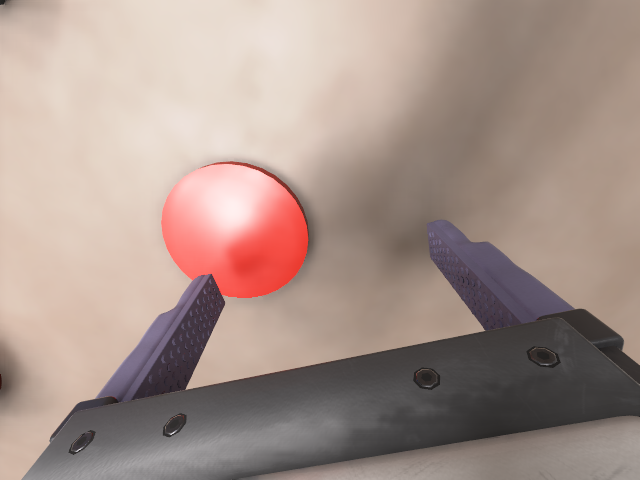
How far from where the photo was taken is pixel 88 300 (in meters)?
0.204

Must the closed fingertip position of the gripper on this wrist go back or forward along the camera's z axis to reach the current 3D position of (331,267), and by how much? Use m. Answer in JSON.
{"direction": "forward", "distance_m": 0.038}

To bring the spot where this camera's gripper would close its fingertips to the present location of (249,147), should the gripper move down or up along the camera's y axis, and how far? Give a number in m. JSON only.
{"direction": "up", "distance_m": 0.063}

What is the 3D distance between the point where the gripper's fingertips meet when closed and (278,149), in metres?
0.067

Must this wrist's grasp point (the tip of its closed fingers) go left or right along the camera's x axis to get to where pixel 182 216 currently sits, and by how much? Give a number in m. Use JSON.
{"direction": "left", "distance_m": 0.078}

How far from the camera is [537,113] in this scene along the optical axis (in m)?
0.151

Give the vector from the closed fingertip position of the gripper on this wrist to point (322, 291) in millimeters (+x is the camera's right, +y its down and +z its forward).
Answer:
(2, 22, 46)

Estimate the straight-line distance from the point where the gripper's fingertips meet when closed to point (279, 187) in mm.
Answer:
48

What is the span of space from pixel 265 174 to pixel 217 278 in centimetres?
7.3

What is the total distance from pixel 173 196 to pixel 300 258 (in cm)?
7.9

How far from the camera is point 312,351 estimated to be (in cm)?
22.1

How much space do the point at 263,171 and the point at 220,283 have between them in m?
0.076

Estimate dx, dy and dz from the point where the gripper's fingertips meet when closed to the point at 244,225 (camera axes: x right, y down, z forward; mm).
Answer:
(-43, -21, 16)

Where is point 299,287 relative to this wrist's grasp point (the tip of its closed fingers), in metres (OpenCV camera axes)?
(-0.014, 0.019, 0.045)

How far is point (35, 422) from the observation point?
0.261 metres

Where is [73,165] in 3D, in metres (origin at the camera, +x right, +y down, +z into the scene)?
(-0.138, -0.042, 0.165)

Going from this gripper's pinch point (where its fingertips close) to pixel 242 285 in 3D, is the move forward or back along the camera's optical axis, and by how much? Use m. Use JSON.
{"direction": "forward", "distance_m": 0.033}

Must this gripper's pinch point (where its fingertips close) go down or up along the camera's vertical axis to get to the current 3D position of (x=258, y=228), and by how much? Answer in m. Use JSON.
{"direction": "up", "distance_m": 0.020}

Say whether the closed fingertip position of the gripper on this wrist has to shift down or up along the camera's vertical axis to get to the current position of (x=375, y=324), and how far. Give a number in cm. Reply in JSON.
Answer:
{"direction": "down", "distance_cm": 4.7}

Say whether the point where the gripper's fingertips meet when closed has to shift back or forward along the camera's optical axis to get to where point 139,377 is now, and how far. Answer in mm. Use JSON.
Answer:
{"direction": "back", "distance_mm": 58}
